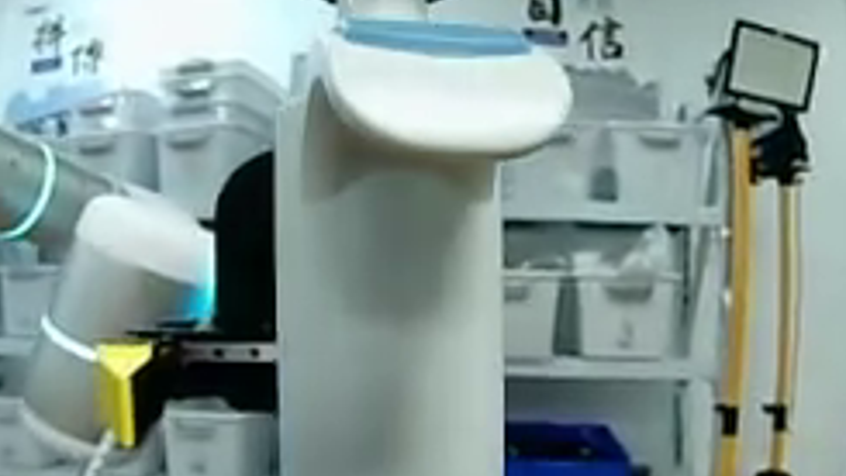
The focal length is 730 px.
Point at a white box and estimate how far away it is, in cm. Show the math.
Pixel: (533, 291)
Opposite edges: (531, 270), (531, 357)
Size in the image = 357 - 270 = 87 px
Actual size ≈ 22.6 cm
Distance = focal length * actual size / size in the image = 730 * 22.6 / 87 = 189.6 cm
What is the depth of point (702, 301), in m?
2.19
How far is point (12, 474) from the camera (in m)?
2.11
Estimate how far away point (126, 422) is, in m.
0.20
